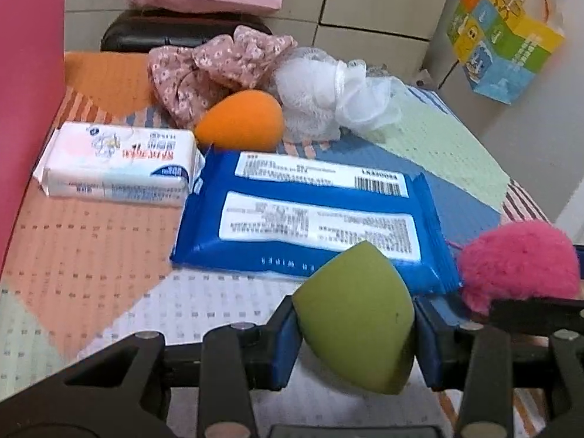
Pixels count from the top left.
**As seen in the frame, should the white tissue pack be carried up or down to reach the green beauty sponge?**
down

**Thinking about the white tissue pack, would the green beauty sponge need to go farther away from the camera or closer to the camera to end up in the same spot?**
farther

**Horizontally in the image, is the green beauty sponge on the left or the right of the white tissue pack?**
right

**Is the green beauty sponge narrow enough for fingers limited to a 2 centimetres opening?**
nope

